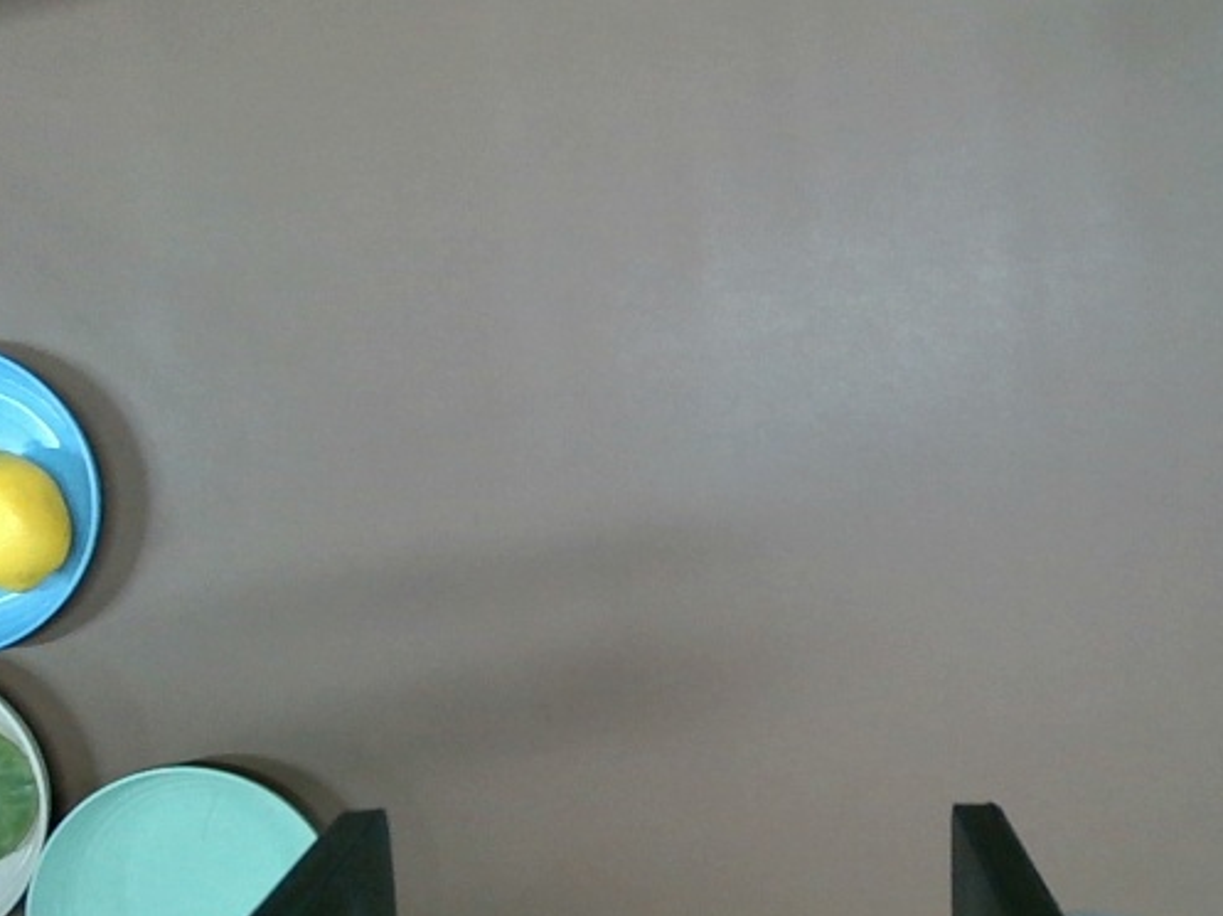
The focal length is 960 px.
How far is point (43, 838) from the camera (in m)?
0.60
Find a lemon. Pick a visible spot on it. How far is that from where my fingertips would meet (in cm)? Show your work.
Where the fingertips would meet: pixel (674, 818), depth ≈ 16.4 cm
Lemon: pixel (6, 518), depth ≈ 55.7 cm
Ahead = object depth - fingertip depth = 55.7 - 16.4 = 39.3 cm
Right of the fingertips ≈ -42.1 cm
Down from the fingertips ≈ -3.2 cm
Distance = sqrt(ahead^2 + right^2 + down^2) = sqrt(39.3^2 + (-42.1)^2 + (-3.2)^2) = 57.7 cm
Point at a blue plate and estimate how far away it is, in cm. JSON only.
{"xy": [60, 414], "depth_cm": 58.6}
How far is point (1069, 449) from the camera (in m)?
0.61
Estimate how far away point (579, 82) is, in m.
0.59
